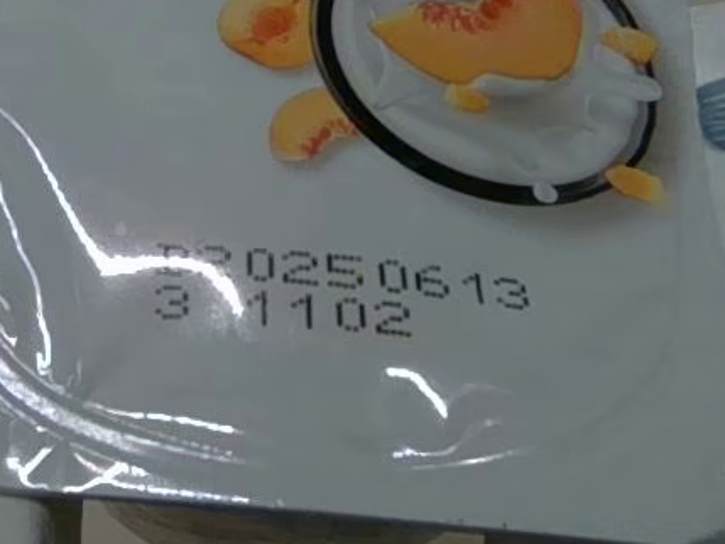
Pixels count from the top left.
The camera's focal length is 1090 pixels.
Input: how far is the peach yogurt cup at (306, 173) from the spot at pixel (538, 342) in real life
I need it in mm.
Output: 21 millimeters
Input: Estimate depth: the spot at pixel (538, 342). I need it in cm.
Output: 8.6 centimeters
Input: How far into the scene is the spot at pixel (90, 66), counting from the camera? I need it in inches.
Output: 3.5 inches
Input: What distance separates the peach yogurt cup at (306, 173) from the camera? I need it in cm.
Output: 8.7 centimeters
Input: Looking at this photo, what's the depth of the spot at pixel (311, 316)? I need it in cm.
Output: 8.3 centimeters
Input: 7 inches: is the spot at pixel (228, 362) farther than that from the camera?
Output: no
